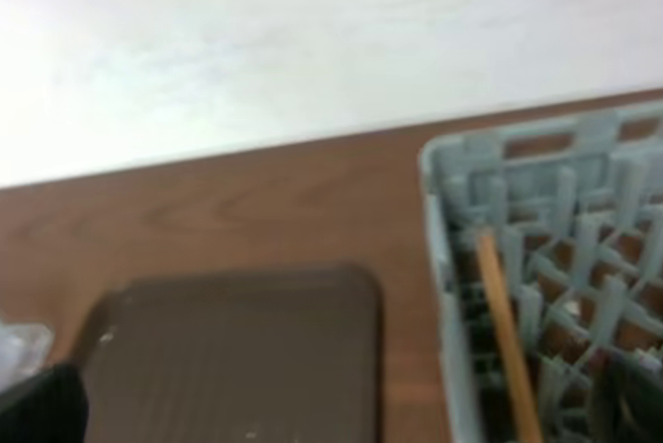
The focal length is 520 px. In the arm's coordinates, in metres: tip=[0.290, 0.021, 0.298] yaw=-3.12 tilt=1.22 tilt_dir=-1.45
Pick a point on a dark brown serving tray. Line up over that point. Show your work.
Dark brown serving tray: pixel (227, 359)
Where the gripper would land: below the image
Error right in the image ~ -0.175 m
Error up in the image ~ 0.194 m
Image right, in the arm's axes = (cos(yaw), sin(yaw)) = (cos(-3.12), sin(-3.12)) = (-1.000, -0.022)
Image up, in the arm's axes = (-sin(yaw), cos(yaw)) = (0.022, -1.000)
Move = error right * image right + error up * image up = -0.175 * (-1.000, -0.022) + 0.194 * (0.022, -1.000) = (0.179, -0.190) m
New position = tip + move = (0.290, 0.021) + (0.179, -0.190) = (0.469, -0.169) m
Length of the move = sqrt(0.179**2 + (-0.190)**2) = 0.261 m
Lined up before moving (within 0.02 m)? 0.261 >= 0.02, so no
